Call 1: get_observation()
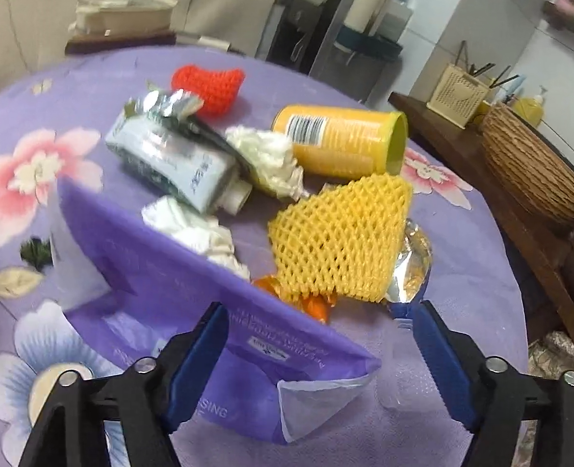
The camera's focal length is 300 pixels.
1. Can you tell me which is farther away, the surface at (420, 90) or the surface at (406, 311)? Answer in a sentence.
For the surface at (420, 90) versus the surface at (406, 311), the deeper object is the surface at (420, 90).
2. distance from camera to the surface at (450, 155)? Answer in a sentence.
The depth at the surface at (450, 155) is 22.4 inches.
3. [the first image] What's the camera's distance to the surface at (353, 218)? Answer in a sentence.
The estimated depth of the surface at (353, 218) from the camera is 7.3 inches.
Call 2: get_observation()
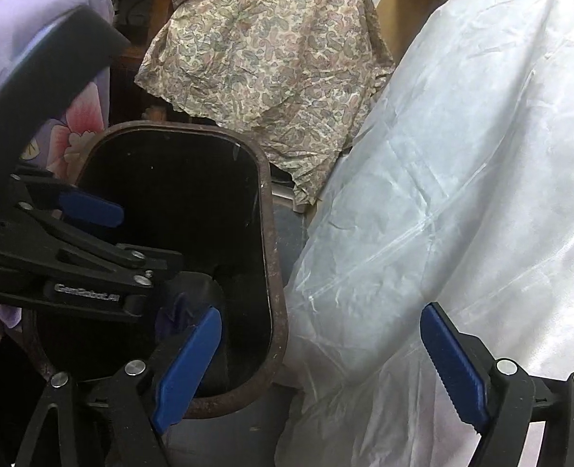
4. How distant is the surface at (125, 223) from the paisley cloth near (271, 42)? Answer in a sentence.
The distance separating the paisley cloth near (271, 42) and the surface at (125, 223) is roughly 19.3 inches.
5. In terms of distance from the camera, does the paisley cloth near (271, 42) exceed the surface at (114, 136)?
Yes.
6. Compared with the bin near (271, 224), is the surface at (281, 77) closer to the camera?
No.
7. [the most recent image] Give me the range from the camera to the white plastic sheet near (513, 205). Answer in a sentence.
In camera coordinates, the white plastic sheet near (513, 205) has a depth of 6.7 inches.
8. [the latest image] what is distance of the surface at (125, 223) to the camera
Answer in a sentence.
The range from the camera to the surface at (125, 223) is 15.4 inches.
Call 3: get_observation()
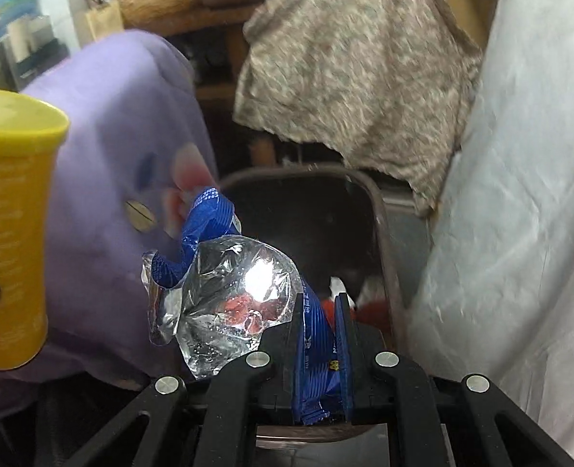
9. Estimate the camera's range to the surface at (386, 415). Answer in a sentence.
The distance between the lens and the surface at (386, 415) is 2.4 inches.
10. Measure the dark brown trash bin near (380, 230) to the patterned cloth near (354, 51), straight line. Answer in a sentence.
The distance from the dark brown trash bin near (380, 230) to the patterned cloth near (354, 51) is 19.3 inches.
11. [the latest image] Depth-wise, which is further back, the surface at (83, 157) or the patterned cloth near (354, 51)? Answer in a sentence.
In terms of distance to the camera, between the surface at (83, 157) and the patterned cloth near (354, 51) the larger belongs to the patterned cloth near (354, 51).
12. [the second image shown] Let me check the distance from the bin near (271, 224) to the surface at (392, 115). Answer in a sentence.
Measured in 3D, the distance from the bin near (271, 224) to the surface at (392, 115) is 10.5 inches.
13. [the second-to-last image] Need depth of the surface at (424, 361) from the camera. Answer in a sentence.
The surface at (424, 361) has a depth from the camera of 8.1 inches.
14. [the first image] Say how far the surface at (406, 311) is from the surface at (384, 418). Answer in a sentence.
In the real scene, the surface at (406, 311) and the surface at (384, 418) are separated by 3.1 inches, point to point.
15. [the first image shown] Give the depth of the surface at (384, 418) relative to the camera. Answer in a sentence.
The distance between the lens and the surface at (384, 418) is 6.1 inches.
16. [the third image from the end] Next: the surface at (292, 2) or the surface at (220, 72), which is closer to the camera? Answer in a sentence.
The nearer to the camera, of the surface at (292, 2) and the surface at (220, 72), is the surface at (220, 72).
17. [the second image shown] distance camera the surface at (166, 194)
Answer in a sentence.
The surface at (166, 194) sits 15.2 inches from the camera.
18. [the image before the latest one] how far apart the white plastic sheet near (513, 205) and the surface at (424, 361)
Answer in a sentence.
The distance of the white plastic sheet near (513, 205) from the surface at (424, 361) is about 5.6 inches.
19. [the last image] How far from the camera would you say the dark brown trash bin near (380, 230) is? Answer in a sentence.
The range from the camera to the dark brown trash bin near (380, 230) is 11.2 inches.
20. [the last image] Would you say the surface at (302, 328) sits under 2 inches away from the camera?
No.
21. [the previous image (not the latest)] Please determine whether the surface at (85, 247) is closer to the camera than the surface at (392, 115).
Yes.
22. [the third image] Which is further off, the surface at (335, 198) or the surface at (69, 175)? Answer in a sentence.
Depth comparison of the surface at (335, 198) and the surface at (69, 175): the farther is the surface at (335, 198).
